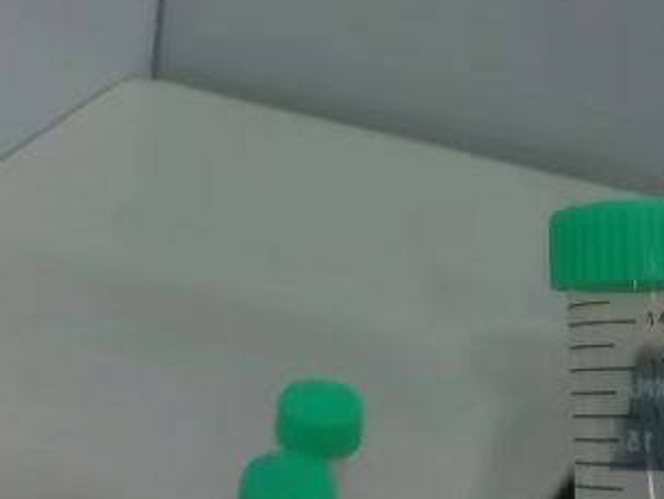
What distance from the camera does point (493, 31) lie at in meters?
0.80

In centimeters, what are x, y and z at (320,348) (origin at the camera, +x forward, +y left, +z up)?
(57.1, 0.5, -4.3)

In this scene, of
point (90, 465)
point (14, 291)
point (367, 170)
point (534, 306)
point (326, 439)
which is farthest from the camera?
point (367, 170)

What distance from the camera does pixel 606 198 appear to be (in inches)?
31.13

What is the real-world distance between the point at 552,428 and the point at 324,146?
29.3cm

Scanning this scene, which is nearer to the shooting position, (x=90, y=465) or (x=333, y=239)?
(x=90, y=465)

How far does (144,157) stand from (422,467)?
0.29 m

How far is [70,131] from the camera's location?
0.74 meters

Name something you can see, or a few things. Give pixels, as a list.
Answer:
- held tube (623, 469)

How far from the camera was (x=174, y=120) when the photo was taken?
0.78m

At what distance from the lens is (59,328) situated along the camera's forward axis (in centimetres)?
54.7

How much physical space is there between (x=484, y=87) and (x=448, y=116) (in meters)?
0.03

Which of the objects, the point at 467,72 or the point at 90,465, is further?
the point at 467,72

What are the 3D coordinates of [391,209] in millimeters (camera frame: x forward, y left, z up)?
(716, -32, 22)

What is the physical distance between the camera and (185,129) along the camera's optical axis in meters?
0.77

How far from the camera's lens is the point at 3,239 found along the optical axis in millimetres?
609

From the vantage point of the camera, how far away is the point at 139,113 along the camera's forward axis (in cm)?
78.3

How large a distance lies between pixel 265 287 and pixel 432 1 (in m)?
0.27
